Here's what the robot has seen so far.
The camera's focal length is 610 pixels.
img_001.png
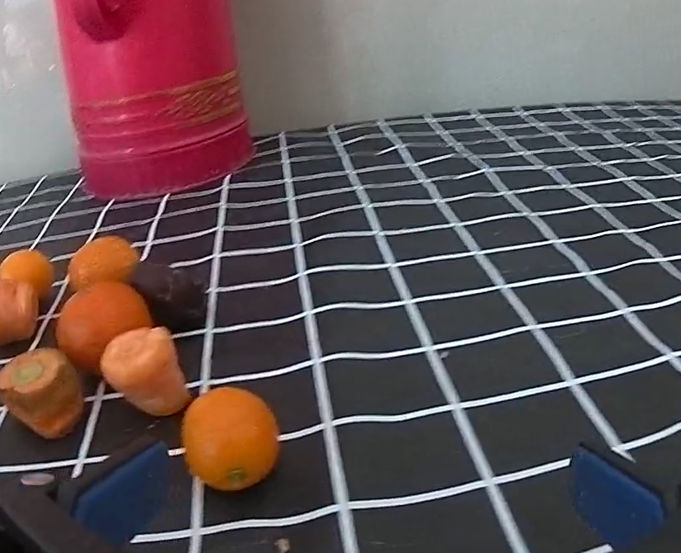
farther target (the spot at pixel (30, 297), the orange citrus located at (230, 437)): the spot at pixel (30, 297)
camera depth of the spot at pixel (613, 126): 51.4cm
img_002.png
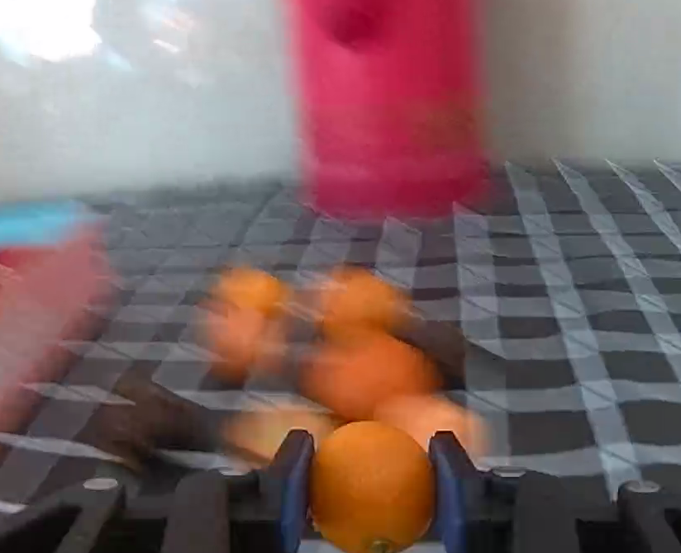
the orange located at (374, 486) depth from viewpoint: 11.3cm
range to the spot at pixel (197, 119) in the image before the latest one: 43.8cm
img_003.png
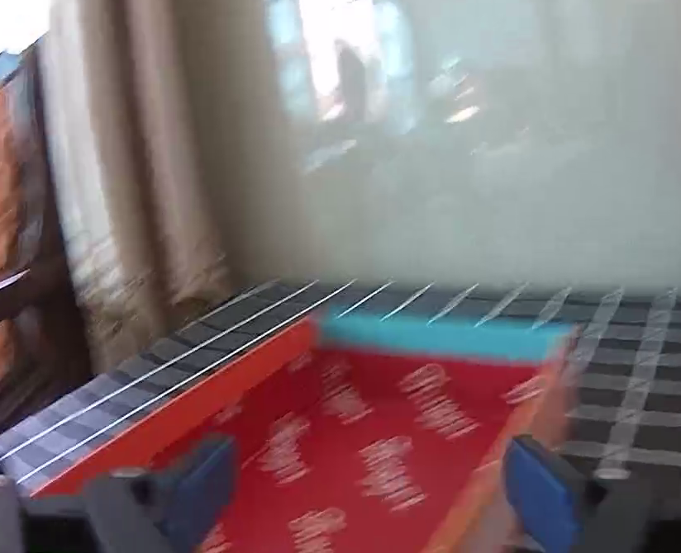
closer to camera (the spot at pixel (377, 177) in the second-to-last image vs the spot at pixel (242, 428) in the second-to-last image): the spot at pixel (242, 428) in the second-to-last image
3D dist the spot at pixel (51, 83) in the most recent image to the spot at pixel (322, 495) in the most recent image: 60.1cm
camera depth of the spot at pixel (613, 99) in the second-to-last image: 49.8cm
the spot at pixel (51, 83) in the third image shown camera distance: 65.7cm
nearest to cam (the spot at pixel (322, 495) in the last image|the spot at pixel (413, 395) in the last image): the spot at pixel (322, 495) in the last image
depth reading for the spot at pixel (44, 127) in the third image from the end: 54.4cm
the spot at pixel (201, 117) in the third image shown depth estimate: 74.8cm
